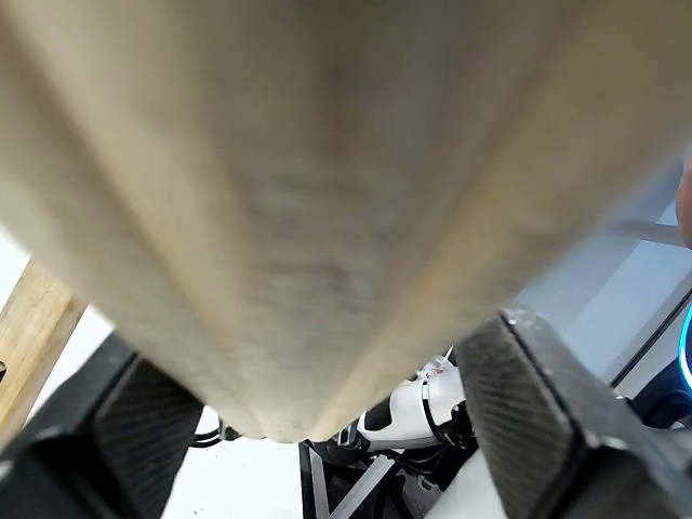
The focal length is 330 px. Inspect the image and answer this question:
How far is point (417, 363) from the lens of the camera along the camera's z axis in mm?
63

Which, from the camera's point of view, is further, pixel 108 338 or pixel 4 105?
pixel 108 338

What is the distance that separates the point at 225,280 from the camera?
0.05m

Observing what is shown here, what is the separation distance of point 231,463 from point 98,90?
0.48m

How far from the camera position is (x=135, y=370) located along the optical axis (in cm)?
5.4

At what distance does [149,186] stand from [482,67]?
42 millimetres

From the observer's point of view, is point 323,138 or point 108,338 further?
point 108,338

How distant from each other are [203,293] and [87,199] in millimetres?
19

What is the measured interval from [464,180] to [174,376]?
0.205 feet

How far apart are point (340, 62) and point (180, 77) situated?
1.8 cm

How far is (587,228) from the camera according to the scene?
0.05 meters

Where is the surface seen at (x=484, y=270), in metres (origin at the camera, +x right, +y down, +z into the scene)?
(0.020, -0.001, 0.048)

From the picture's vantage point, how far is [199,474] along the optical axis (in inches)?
15.15

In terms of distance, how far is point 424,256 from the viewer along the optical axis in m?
0.05

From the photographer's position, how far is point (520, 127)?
0.136 feet

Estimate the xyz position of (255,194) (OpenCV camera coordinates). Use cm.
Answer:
(-1.2, -1.1, 4.1)

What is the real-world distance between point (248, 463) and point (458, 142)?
50.5 centimetres

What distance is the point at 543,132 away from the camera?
0.136 feet

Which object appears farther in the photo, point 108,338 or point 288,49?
point 108,338

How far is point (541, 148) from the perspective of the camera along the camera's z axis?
0.139 ft

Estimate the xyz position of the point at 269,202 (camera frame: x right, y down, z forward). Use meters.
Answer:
(-0.010, -0.009, 0.042)
